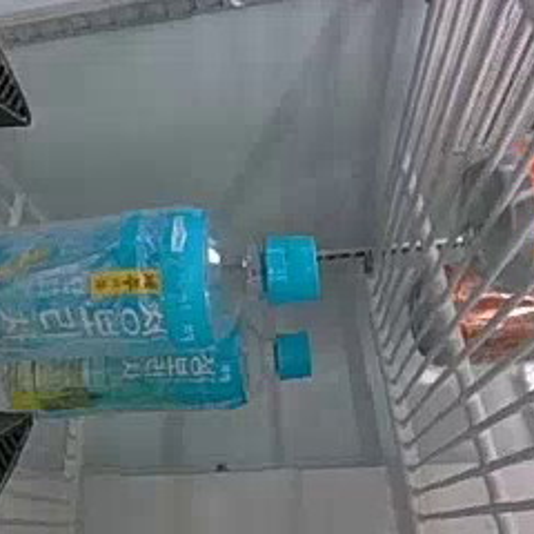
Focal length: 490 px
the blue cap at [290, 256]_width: 1.0 in
